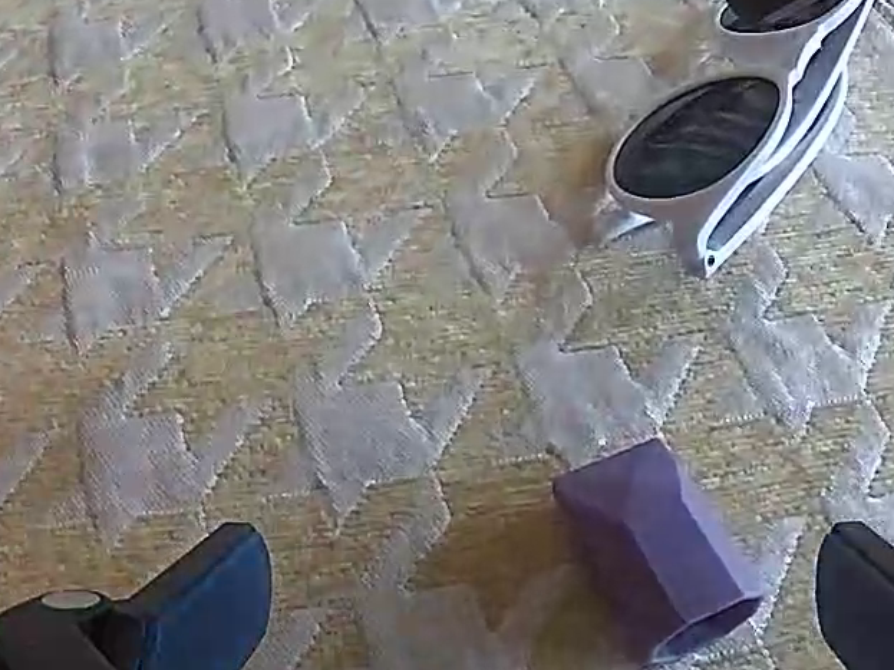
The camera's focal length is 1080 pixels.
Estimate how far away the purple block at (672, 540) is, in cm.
18.1
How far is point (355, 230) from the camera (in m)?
0.231
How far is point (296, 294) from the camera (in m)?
0.219
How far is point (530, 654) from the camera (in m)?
0.172
